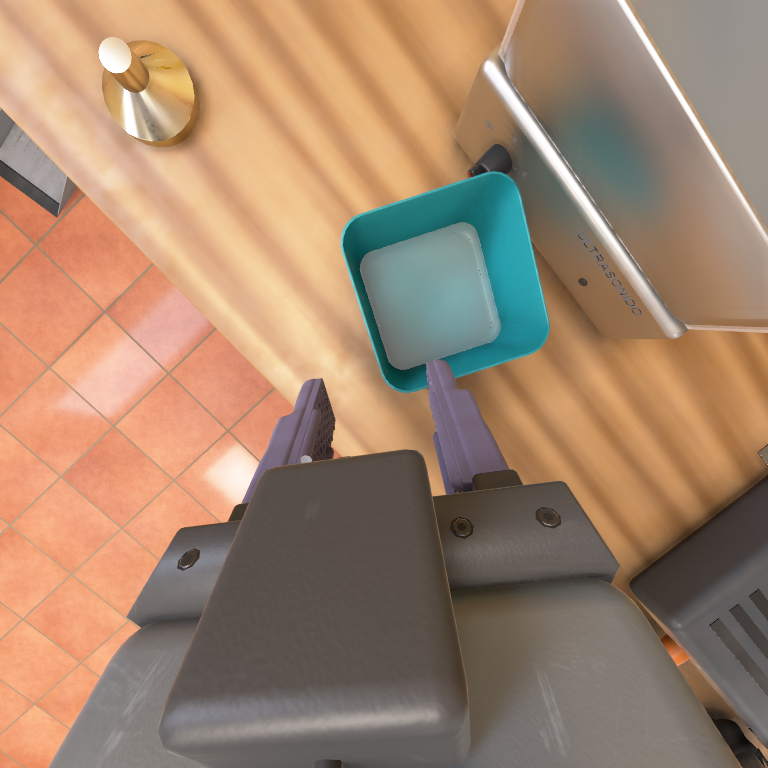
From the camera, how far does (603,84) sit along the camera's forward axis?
0.490 ft

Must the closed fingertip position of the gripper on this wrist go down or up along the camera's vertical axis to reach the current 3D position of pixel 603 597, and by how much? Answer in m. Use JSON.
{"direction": "down", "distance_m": 0.030}

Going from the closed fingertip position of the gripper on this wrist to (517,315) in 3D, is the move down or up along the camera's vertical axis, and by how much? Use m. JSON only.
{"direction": "up", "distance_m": 0.062}

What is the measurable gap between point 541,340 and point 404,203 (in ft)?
0.46

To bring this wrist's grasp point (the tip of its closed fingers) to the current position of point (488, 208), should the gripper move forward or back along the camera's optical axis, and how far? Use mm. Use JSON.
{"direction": "forward", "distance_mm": 82}

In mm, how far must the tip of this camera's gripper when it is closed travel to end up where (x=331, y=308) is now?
152

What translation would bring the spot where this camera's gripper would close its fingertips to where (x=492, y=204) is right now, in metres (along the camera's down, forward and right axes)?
(-0.143, 0.076, 0.087)

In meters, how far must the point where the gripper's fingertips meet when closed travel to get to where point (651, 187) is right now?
0.19

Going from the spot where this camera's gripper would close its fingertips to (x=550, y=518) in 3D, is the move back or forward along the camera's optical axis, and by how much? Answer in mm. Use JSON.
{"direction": "back", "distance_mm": 96}

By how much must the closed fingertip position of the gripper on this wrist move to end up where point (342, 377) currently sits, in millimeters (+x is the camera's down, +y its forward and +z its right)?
(-11, 134, -37)

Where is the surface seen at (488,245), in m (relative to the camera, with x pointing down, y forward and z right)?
(-0.120, 0.261, 0.090)

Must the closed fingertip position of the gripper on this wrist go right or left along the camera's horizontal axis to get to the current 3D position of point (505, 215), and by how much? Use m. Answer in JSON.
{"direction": "right", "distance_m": 0.095}

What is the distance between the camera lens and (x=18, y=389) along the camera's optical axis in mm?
1113

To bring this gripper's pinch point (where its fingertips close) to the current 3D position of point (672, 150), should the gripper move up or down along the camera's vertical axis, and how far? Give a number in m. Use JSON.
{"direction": "up", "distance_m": 0.117}

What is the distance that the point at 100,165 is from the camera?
0.26 m

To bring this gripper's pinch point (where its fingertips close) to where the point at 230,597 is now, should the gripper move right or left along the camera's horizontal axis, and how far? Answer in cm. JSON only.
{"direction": "left", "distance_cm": 1.6}

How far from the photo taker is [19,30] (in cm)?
24.0

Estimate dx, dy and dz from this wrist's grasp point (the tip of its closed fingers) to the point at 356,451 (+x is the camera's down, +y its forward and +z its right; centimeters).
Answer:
(6.4, 14.6, -2.5)

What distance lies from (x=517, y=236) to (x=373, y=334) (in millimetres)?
128

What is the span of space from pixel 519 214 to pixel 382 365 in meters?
0.14
